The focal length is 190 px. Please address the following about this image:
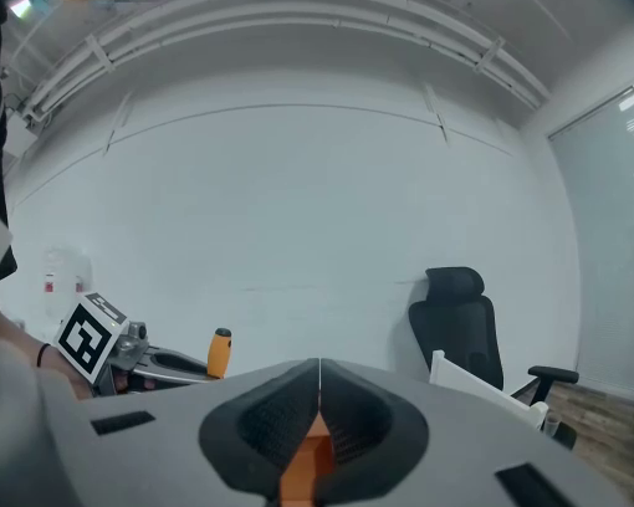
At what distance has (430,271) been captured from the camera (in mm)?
803

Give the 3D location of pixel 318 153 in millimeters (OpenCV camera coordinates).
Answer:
(6, -537, 947)

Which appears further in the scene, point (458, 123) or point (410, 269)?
point (458, 123)

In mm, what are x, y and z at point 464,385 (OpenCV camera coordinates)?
(365, 327, 324)

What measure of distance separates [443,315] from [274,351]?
0.804 metres

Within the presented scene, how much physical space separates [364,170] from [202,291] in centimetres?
101.9

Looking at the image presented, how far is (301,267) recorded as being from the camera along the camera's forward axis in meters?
0.849

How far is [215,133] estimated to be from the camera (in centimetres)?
92.6

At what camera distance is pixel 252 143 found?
0.928 meters

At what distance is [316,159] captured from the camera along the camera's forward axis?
0.939m

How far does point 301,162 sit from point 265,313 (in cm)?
77.0

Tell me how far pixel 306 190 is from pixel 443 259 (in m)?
0.823

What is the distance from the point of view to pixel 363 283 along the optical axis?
86.1 centimetres

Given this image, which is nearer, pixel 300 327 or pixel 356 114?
pixel 300 327

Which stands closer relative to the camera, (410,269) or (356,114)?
(410,269)

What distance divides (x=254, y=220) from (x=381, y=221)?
62.2 cm

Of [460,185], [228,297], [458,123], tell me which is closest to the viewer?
[228,297]

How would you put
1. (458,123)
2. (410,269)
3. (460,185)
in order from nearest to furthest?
1. (410,269)
2. (460,185)
3. (458,123)

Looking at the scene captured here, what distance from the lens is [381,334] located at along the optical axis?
32.66 inches

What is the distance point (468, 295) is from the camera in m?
0.770

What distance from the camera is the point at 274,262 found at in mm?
843

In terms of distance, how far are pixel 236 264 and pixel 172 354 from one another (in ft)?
2.114

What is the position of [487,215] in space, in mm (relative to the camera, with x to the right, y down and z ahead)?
(1157, -277, 992)
